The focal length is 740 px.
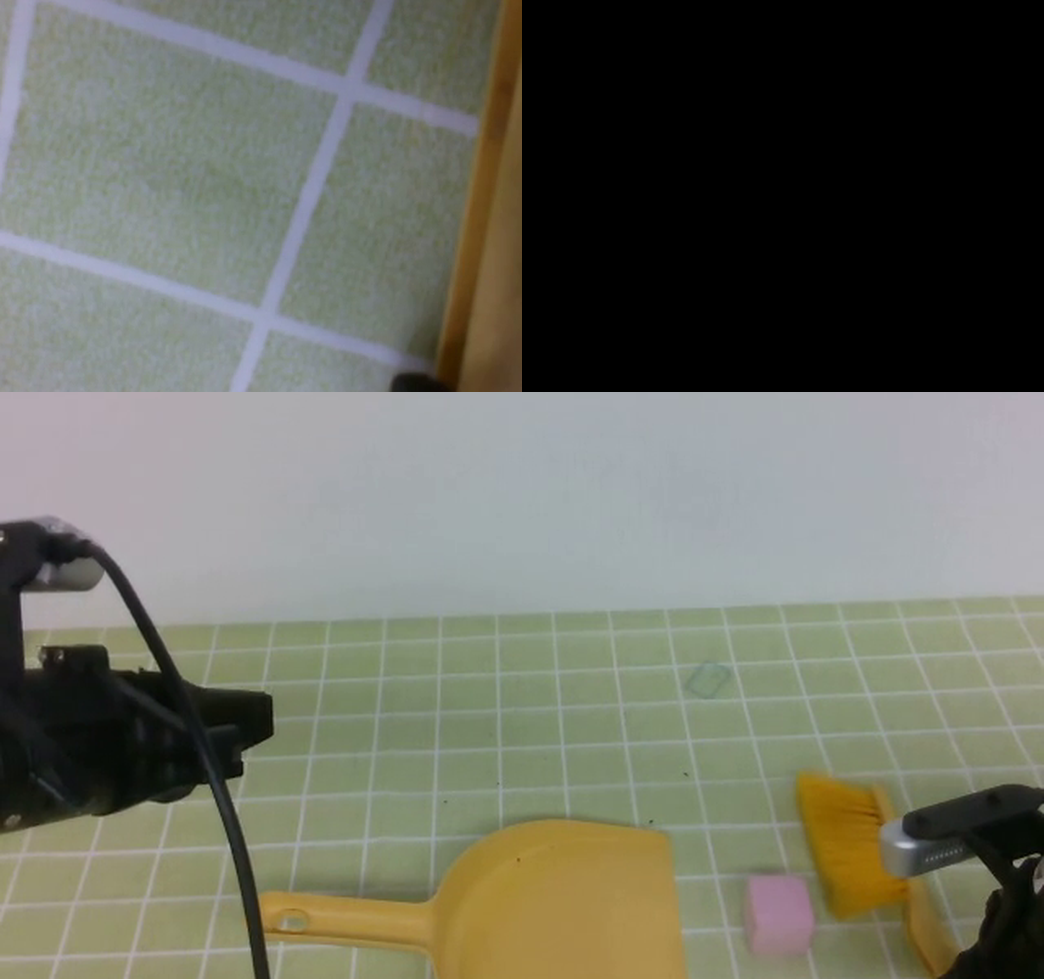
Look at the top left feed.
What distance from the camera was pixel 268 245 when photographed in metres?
0.117

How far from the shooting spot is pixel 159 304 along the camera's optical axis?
0.396 ft

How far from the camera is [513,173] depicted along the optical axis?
0.104 meters

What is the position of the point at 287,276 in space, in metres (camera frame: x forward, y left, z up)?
(0.119, -0.004, -0.013)

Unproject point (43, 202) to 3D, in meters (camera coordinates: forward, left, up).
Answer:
(0.115, 0.034, -0.001)

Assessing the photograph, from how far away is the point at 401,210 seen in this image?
0.378 feet

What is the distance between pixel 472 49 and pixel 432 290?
0.124 feet

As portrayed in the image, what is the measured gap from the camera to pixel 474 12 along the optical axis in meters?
0.106

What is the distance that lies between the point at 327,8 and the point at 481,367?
0.056m

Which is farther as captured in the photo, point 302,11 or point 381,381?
point 381,381

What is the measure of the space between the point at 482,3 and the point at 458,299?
44mm

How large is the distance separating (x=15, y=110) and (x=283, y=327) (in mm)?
55

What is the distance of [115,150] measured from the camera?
11.2 centimetres

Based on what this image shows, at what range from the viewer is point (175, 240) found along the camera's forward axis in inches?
4.60

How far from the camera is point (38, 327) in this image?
4.81 inches

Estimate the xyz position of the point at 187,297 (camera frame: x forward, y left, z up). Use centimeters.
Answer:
(12.0, 1.2, -1.7)

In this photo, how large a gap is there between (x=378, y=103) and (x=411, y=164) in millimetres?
11

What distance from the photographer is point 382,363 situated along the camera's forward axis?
0.408 feet
